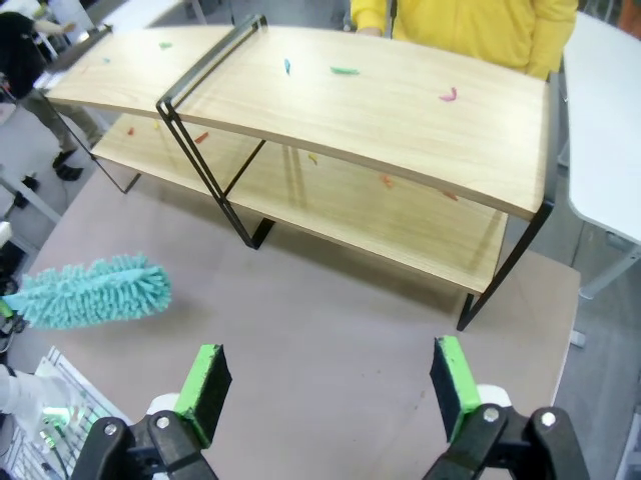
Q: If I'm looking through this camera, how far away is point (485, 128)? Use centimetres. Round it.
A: 31 centimetres
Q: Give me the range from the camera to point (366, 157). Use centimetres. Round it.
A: 31 centimetres
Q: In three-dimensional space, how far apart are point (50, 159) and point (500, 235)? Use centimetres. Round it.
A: 312 centimetres
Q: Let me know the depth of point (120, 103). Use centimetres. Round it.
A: 43 centimetres
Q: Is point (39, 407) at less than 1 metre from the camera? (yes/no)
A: yes
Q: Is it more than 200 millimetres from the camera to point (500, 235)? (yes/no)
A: yes
